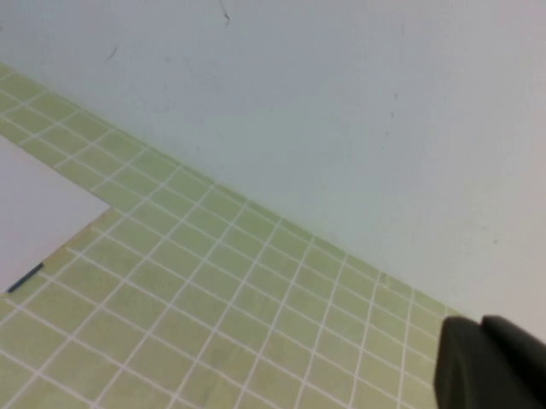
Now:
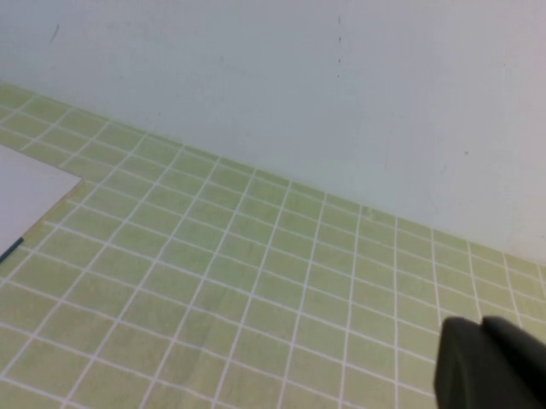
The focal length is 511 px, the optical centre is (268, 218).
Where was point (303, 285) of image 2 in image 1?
[311, 350]
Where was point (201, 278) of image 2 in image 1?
[212, 330]
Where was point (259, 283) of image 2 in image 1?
[268, 344]
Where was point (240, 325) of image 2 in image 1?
[243, 388]
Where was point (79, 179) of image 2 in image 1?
[108, 206]
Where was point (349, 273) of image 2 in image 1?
[359, 344]
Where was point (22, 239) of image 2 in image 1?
[42, 264]
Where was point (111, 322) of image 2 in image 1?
[116, 368]
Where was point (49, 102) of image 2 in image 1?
[91, 119]
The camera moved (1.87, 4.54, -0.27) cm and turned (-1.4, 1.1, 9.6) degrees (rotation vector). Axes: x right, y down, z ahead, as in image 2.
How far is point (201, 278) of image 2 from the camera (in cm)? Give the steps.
Same point in image 1: (212, 330)
Lens distortion: small
With the camera's turn undone = (212, 330) rotated by (1.4, -1.1, -9.6) degrees = (221, 326)
Parallax in y = 326 - 278 = 48 px
Pixels from centre = 326 - 218 = 108 px
Depth = (focal length * move down - pixels from centre * move ahead) / parallax = (511 * 4.54 - 108 * (-0.27)) / 48 = (2319.94 - (-29.16)) / 48 = 2349.1 / 48 = 48.9 cm
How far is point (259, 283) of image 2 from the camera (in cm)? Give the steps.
Same point in image 1: (268, 344)
Lens distortion: small
With the camera's turn undone = (268, 344) rotated by (1.4, -1.1, -9.6) degrees = (278, 330)
Parallax in y = 330 - 283 = 47 px
Pixels from centre = 330 - 218 = 112 px
Depth = (focal length * move down - pixels from centre * move ahead) / parallax = (511 * 4.54 - 112 * (-0.27)) / 47 = (2319.94 - (-30.24)) / 47 = 2350.18 / 47 = 50.0 cm
